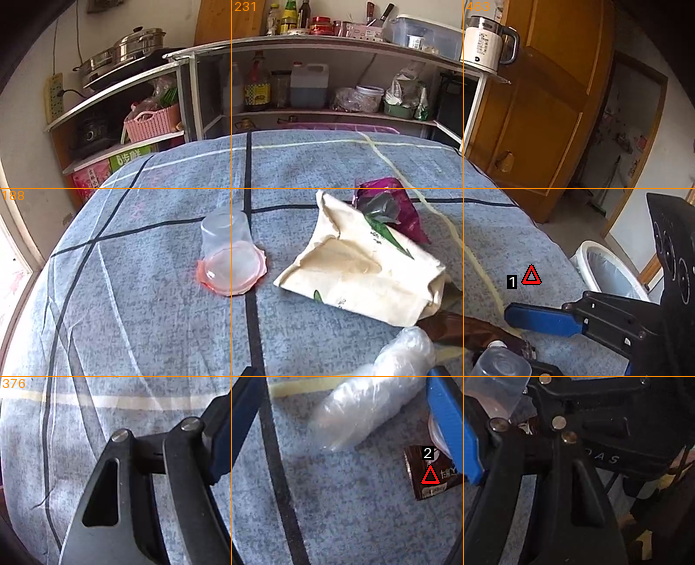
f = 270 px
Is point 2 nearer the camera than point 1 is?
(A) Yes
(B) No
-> A
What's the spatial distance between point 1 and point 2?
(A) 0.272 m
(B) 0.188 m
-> B
